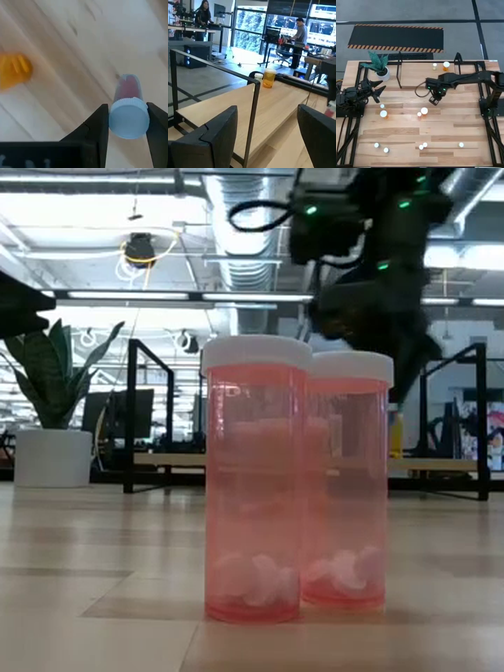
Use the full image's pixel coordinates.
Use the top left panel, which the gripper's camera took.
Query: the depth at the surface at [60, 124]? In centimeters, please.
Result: Looks like 21.3 cm.
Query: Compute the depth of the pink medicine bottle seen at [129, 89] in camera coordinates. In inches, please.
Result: Roughly 4.2 in from the viewpoint.
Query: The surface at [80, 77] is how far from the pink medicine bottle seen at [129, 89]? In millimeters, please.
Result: Somewhere around 92 mm.
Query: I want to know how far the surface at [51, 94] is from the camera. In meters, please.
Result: It's roughly 0.204 m from the lens.
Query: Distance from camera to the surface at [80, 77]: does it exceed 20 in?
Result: no
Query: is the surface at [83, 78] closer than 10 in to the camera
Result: yes
